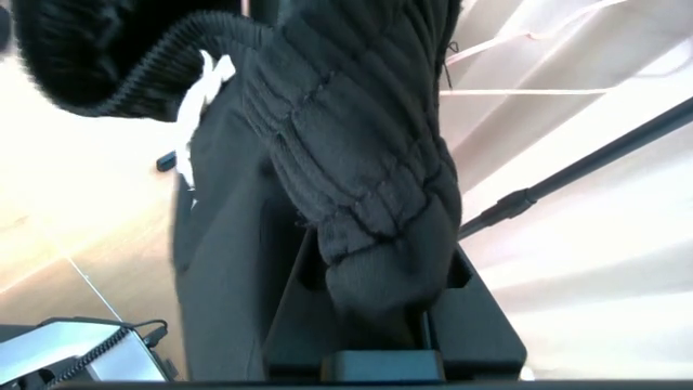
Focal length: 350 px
Q1. distance from camera to the surface at (x=450, y=102) in metres?
A1. ~0.804 m

Q2. The surface at (x=595, y=80) closer than 1 m to the lens? Return a boolean.
A2. true

Q3. If I'm looking through this camera, how far away is the surface at (x=31, y=125) in metres?
A3. ~1.083 m

Q4. The surface at (x=603, y=65) vs the surface at (x=17, y=154), which is nearer the lens?
A4. the surface at (x=603, y=65)

Q5. What is the depth value of the surface at (x=65, y=209) in metres?
A5. ~1.031 m

Q6. Looking at this photo, what's the depth of the surface at (x=105, y=179) in metres?
A6. ~1.097 m

